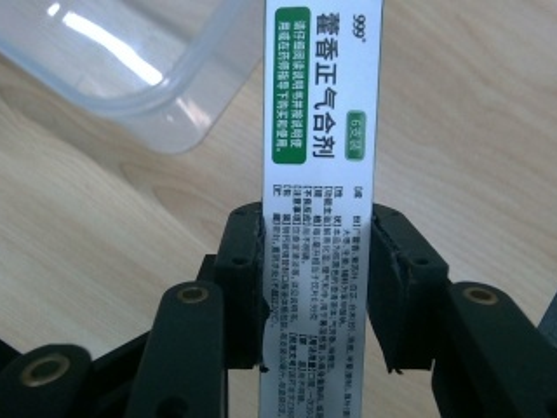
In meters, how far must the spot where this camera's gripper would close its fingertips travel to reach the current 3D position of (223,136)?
0.162

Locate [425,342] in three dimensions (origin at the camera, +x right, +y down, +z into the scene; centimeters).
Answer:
(3.0, 2.7, 7.7)

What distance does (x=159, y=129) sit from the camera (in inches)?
10.06

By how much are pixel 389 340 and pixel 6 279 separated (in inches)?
10.12

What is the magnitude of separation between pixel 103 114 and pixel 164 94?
27mm

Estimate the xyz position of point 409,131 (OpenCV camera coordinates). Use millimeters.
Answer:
(92, -54, 263)

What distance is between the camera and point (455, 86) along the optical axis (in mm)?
268

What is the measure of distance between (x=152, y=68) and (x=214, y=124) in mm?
58

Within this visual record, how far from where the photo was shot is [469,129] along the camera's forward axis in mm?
265

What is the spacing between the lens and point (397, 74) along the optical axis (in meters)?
0.267

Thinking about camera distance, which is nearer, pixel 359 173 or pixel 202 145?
pixel 359 173

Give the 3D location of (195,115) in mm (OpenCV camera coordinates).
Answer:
(-56, -63, 258)

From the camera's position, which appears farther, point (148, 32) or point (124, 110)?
point (148, 32)

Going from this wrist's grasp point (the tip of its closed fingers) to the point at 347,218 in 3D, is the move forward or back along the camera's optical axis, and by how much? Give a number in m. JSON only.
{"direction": "back", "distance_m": 0.018}

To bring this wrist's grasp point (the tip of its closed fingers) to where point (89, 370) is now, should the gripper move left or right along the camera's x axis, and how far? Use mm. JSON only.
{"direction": "left", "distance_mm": 38}

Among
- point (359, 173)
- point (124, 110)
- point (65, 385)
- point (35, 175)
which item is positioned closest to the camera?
point (65, 385)

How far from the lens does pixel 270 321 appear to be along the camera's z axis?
97 millimetres

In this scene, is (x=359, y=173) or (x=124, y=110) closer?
(x=359, y=173)

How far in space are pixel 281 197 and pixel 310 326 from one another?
3.4cm

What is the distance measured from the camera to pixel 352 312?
9.6 cm

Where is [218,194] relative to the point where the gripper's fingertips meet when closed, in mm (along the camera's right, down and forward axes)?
(-49, -16, 141)

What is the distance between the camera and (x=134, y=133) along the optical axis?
0.836 feet

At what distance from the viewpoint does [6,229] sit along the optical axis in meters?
0.246

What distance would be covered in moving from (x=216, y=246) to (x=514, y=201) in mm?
208

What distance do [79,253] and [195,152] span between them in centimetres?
10.1

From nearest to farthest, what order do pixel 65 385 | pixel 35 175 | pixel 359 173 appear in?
pixel 65 385 < pixel 359 173 < pixel 35 175

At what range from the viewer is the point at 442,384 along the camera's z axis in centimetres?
7.1
